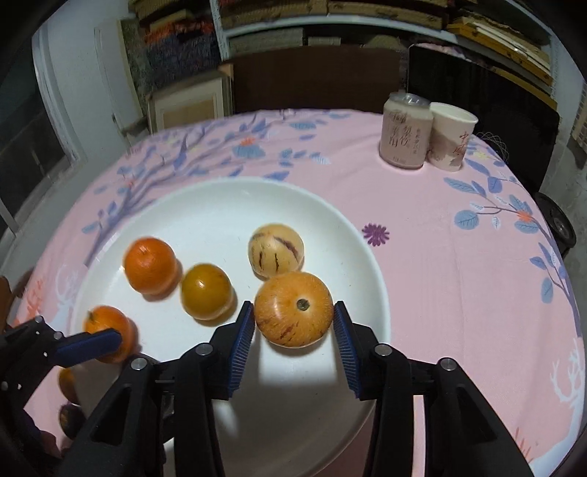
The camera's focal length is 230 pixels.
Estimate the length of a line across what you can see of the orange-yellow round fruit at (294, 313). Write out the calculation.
True span ≈ 4.2 cm
Opposite edges: (288, 272), (299, 346)
Span in the image = √((299 − 288)² + (346 − 272)²) = 75 px
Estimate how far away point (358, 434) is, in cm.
9.9
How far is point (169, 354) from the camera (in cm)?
13.7
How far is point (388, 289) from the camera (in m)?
0.16
